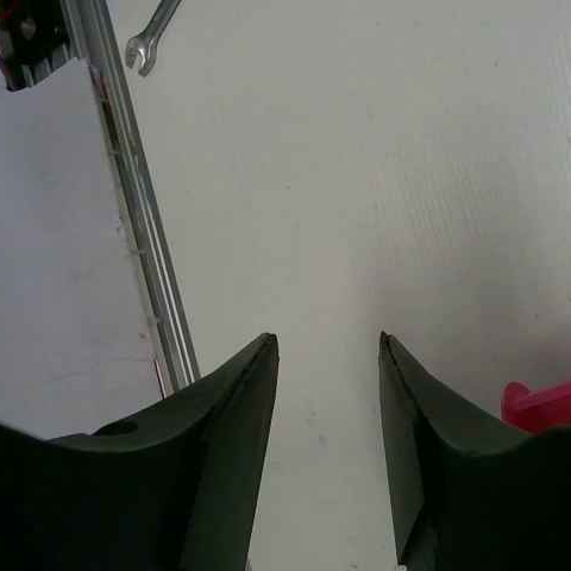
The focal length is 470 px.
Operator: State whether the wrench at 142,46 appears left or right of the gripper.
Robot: Left
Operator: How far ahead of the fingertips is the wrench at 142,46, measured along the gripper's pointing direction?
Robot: Roughly 324mm
